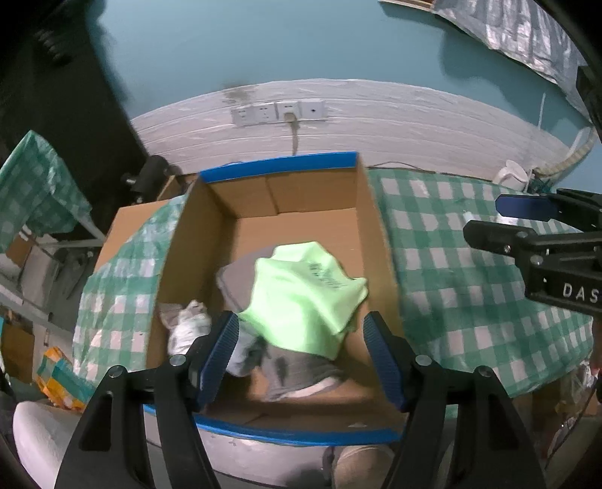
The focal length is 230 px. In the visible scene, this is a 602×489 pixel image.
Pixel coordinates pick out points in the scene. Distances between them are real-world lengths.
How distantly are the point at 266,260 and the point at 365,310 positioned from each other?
138 millimetres

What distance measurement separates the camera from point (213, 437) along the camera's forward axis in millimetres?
483

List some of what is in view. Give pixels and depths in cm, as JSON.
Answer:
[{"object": "pale sock", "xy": [241, 354], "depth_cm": 19.3}, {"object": "lime-green cloth", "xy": [301, 293], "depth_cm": 23.8}, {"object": "grey garment", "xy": [301, 372], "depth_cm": 19.7}]

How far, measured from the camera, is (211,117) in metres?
0.725

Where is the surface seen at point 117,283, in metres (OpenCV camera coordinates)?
(-0.341, 0.056, 0.332)

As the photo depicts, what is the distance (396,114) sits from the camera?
652mm

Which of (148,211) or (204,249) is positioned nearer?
(204,249)

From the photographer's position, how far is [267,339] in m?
0.229

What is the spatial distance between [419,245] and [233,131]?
0.791 m

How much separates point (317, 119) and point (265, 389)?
80.6 cm

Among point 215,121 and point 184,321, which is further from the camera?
point 215,121

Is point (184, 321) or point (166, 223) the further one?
point (166, 223)

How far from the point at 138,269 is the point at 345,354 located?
0.382 m

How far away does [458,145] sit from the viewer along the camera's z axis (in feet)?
2.259

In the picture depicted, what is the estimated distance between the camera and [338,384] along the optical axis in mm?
222

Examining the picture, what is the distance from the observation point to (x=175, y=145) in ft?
2.723

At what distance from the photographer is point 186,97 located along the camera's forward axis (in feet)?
2.081

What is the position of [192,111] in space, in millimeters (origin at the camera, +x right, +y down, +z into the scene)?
(-409, -544, 693)
